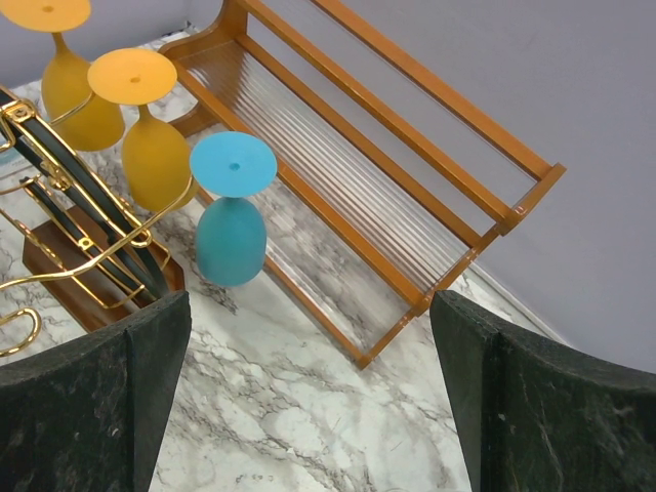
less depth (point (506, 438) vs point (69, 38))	point (506, 438)
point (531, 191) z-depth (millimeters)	362
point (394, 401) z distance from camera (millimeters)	545
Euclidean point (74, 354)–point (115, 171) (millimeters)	628
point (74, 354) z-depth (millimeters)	87
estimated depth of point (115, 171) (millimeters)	630
